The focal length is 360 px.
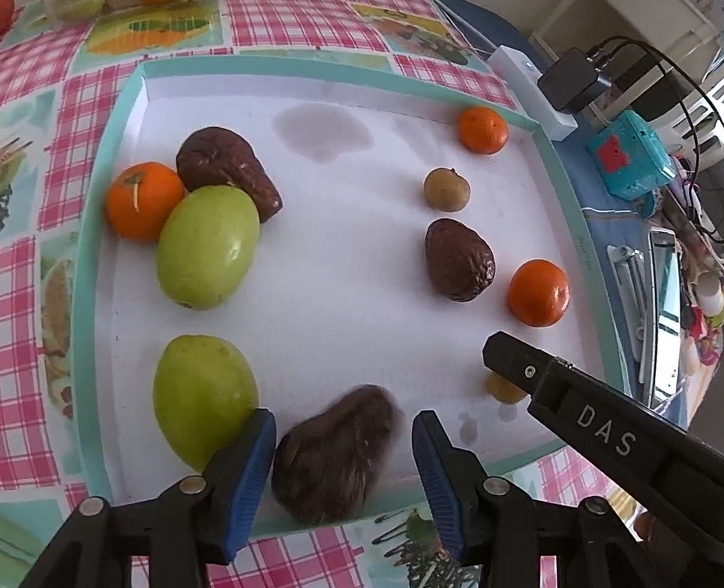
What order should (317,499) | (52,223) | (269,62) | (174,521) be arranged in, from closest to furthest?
1. (174,521)
2. (317,499)
3. (52,223)
4. (269,62)

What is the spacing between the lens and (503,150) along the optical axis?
0.250 metres

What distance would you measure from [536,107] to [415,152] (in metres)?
0.185

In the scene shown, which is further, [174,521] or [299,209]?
[299,209]

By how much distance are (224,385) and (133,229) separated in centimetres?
7.6

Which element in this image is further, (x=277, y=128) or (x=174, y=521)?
(x=277, y=128)

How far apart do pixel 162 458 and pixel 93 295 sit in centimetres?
7.2

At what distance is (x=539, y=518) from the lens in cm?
6.3

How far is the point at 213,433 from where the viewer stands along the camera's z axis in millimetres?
101

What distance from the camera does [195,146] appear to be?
0.132 m

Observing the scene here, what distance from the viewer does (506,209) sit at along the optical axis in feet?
0.743

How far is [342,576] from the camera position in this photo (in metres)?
0.123

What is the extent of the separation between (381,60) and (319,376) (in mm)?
233

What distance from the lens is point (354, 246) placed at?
0.175 m

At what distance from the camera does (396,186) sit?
19.7 cm

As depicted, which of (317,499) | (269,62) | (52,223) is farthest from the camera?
(269,62)

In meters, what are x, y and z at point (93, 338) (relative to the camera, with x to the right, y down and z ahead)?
(-0.103, 0.015, 0.108)

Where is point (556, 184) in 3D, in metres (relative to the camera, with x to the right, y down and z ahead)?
(0.149, -0.086, 0.235)

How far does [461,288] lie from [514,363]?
4.3 centimetres

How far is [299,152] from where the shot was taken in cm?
18.2

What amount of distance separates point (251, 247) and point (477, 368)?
127mm

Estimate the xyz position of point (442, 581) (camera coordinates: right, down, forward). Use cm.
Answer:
(4.4, 14.5, 13.5)
